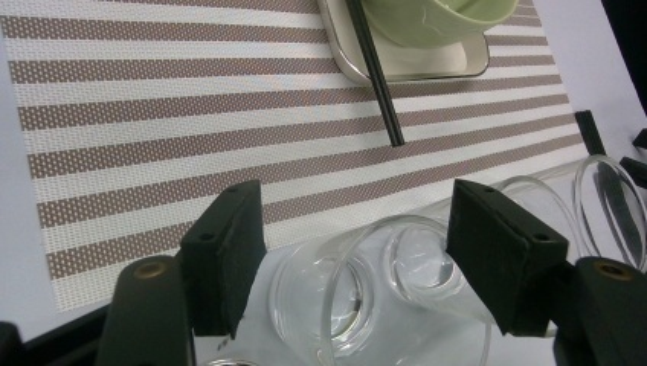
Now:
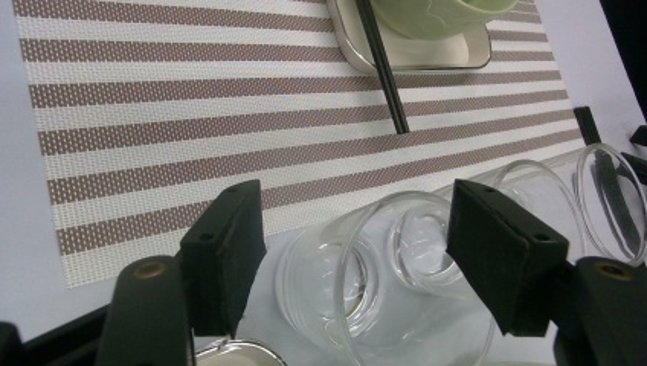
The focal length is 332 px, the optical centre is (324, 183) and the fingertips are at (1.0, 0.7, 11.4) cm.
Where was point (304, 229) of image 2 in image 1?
[298, 245]
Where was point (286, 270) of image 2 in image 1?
[279, 289]
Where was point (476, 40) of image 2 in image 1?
[474, 48]
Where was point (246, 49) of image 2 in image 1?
[238, 63]
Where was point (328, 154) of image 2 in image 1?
[323, 168]
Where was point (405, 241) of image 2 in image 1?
[401, 255]
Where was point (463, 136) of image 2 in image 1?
[460, 145]
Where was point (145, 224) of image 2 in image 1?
[137, 245]
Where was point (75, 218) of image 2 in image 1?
[65, 241]
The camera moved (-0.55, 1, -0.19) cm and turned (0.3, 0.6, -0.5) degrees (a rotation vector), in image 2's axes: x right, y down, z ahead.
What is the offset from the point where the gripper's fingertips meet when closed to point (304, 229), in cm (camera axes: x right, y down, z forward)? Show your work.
Match in image 1: (298, 245)
Lens distortion: small
With the camera's turn undone = (298, 245) rotated by (-0.3, -0.6, 0.5) degrees = (294, 247)
Shift in y = 247 − 229 = 18 px
Pixels from centre = 247 − 183 = 64 px
Depth = (focal length × move down − pixels from centre × move ahead) / shift = (332 × 1 − 64 × (-0.19)) / 18 = (332 − (-12.16)) / 18 = 344.16 / 18 = 19.1 cm
Right of the camera = (x − centre x) × depth / focal length = (304 − 324) × 19.1 / 332 = -1.2 cm
Down from the camera = (y − centre y) × depth / focal length = (229 − 183) × 19.1 / 332 = 2.6 cm
Offset = (right, down, depth) − fingertips = (-1.2, 2.6, 19.1) − (1.0, 0.7, 11.4) = (-2.2, 1.9, 7.7) cm
Between the fingers? no
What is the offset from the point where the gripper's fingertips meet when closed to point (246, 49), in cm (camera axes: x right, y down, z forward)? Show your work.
Match in image 1: (238, 63)
Lens distortion: small
With the camera's turn undone = (238, 63) rotated by (-0.3, -0.6, 0.5) degrees = (235, 64)
Shift in y = 64 − 49 = 15 px
Pixels from centre = 64 − 183 = -119 px
Depth = (focal length × move down − pixels from centre × move ahead) / shift = (332 × 1 − (-119) × (-0.19)) / 15 = (332 − 22.61) / 15 = 309.39 / 15 = 20.6 cm
Right of the camera = (x − centre x) × depth / focal length = (246 − 324) × 20.6 / 332 = -4.8 cm
Down from the camera = (y − centre y) × depth / focal length = (49 − 183) × 20.6 / 332 = -8.3 cm
Offset = (right, down, depth) − fingertips = (-4.8, -8.3, 20.6) − (1.0, 0.7, 11.4) = (-5.8, -9.0, 9.2) cm
Between the fingers? no
